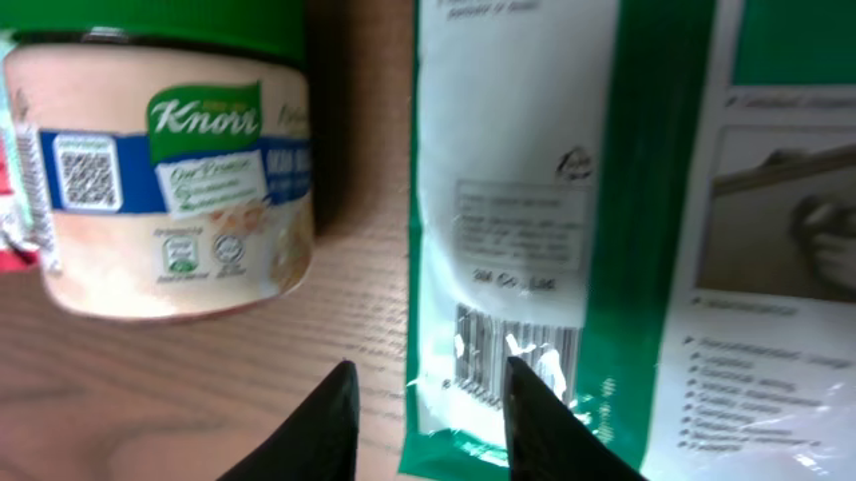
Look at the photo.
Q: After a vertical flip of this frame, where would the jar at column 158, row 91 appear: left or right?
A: Left
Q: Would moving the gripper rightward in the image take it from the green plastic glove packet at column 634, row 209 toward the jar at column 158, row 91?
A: No
